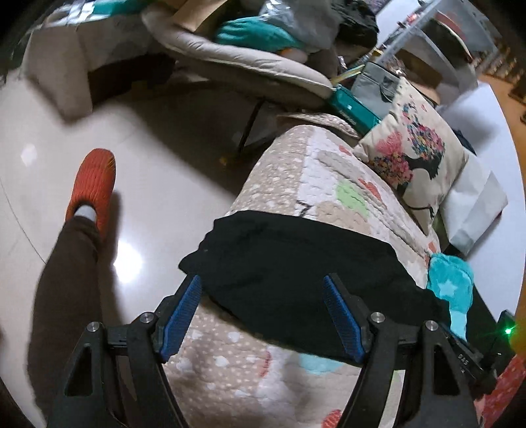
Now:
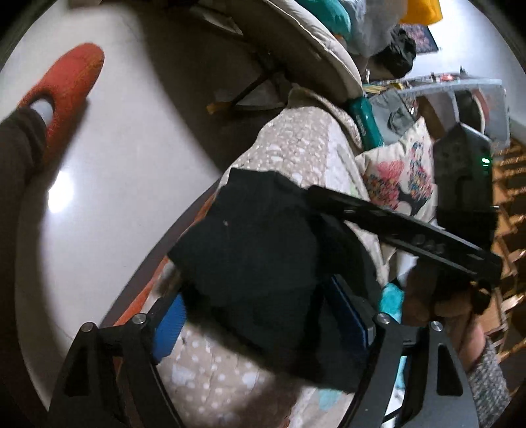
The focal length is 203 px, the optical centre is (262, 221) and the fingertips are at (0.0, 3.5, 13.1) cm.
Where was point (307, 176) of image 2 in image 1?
[279, 199]
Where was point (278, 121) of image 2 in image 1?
[264, 158]
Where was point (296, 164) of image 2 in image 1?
[270, 193]
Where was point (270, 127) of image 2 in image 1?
[257, 167]
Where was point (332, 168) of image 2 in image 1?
[308, 180]
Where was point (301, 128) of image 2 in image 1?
[279, 157]
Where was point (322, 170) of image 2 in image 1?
[296, 186]
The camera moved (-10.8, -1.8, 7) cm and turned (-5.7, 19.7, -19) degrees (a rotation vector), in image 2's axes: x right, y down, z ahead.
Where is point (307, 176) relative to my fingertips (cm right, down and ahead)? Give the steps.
Same point in image 1: (279, 199)
Lens distortion: small
With the camera's turn undone = (279, 199) rotated by (5.7, -19.7, 19) degrees = (219, 173)
Shift in x = 219 - 307 = -88 px
Pixels from centre = 219 - 262 = -43 px
Depth = (focal length × move right - pixels from centre × move ahead) / shift = (203 × (-10.8) - (-43) × 7) / (-88) = (-2192.4 - (-301)) / (-88) = -1891.4 / (-88) = 21.5 cm
Right of the camera ≈ 5.0 cm
Down from the camera ≈ -5.0 cm
Offset = (right, down, depth) - fingertips = (5.0, -5.0, 21.5) - (0.0, 3.5, 13.1) = (5.0, -8.5, 8.4) cm
Between the fingers? no
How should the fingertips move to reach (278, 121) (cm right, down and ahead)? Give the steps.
Same point in image 1: (264, 158)
Lens distortion: small
With the camera's turn undone = (264, 158) rotated by (5.7, -19.7, 19) degrees = (218, 125)
Shift in x = 218 - 278 = -60 px
Pixels from centre = 218 - 262 = -44 px
Depth = (focal length × move right - pixels from centre × move ahead) / shift = (203 × (-10.8) - (-44) × 7) / (-60) = (-2192.4 - (-308)) / (-60) = -1884.4 / (-60) = 31.4 cm
Right of the camera ≈ 2.8 cm
Down from the camera ≈ -17.1 cm
Offset = (right, down, depth) - fingertips = (2.8, -17.1, 31.4) - (0.0, 3.5, 13.1) = (2.8, -20.6, 18.3) cm
Between the fingers? no
